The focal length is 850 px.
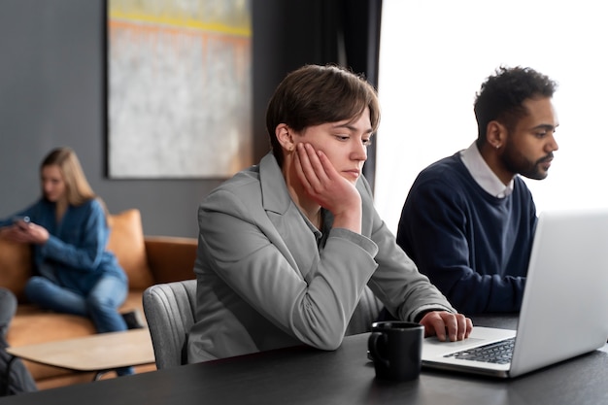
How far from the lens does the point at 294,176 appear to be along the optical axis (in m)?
1.83

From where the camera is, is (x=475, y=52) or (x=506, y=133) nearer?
(x=506, y=133)

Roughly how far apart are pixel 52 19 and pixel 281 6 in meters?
1.57

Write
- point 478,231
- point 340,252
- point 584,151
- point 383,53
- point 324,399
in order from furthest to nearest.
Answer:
1. point 383,53
2. point 584,151
3. point 478,231
4. point 340,252
5. point 324,399

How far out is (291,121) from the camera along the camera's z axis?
180cm

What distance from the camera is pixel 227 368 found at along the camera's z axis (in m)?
1.33

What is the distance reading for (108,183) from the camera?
5059 mm

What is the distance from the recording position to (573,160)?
4.21m

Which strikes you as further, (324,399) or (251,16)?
(251,16)

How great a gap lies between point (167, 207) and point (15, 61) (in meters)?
1.25

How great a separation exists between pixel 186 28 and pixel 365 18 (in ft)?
3.77

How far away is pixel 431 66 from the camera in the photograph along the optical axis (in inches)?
199

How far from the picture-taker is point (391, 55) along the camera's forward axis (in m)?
5.27

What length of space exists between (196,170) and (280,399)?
14.1 ft

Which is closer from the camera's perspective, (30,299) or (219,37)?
(30,299)

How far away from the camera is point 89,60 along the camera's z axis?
498 centimetres

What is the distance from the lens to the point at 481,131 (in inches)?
100

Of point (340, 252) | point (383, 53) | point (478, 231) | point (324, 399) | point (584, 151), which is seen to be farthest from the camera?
point (383, 53)

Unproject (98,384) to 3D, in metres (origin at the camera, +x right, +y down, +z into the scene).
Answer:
(-0.30, 0.26, 1.24)

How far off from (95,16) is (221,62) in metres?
0.85

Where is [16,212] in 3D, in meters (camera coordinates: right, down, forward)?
(-1.60, 0.05, 4.74)

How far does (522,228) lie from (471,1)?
2591mm

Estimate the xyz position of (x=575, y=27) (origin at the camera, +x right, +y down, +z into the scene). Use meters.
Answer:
(1.36, -0.88, 4.26)
